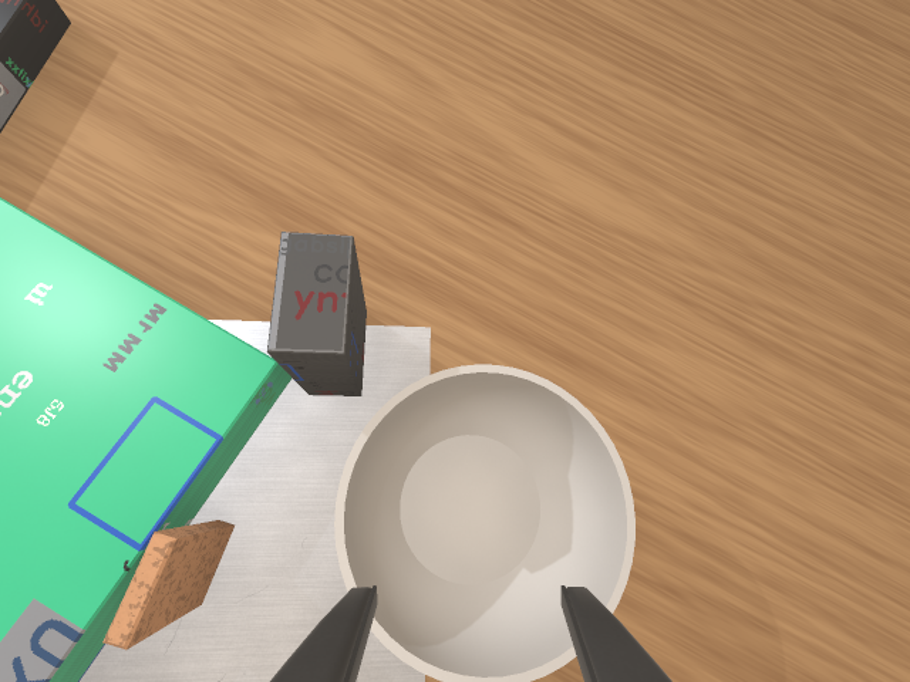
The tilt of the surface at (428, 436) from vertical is 46°.
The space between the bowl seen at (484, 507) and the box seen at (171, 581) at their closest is 41 mm.
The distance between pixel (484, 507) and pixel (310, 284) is 107 mm.
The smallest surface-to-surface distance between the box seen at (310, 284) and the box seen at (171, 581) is 54 mm.
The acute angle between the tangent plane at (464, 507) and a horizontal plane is 0°.
